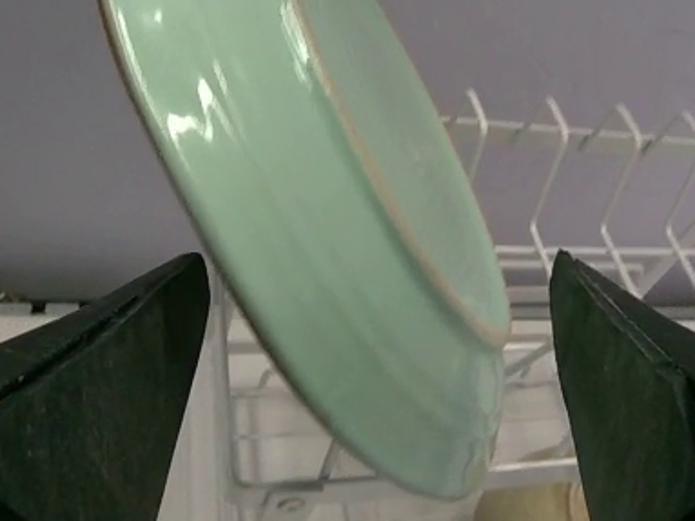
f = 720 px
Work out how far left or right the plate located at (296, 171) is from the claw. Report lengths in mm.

13 mm left

